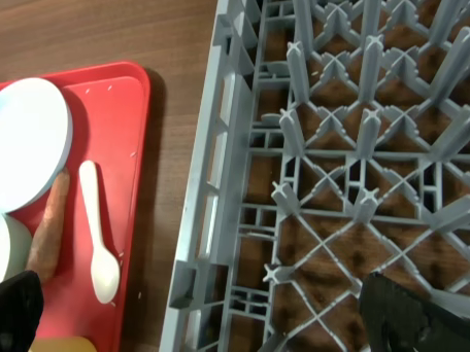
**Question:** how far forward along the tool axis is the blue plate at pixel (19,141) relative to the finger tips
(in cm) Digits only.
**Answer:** 34

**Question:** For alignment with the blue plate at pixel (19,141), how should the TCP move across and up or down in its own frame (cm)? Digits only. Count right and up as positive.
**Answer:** -25, -8

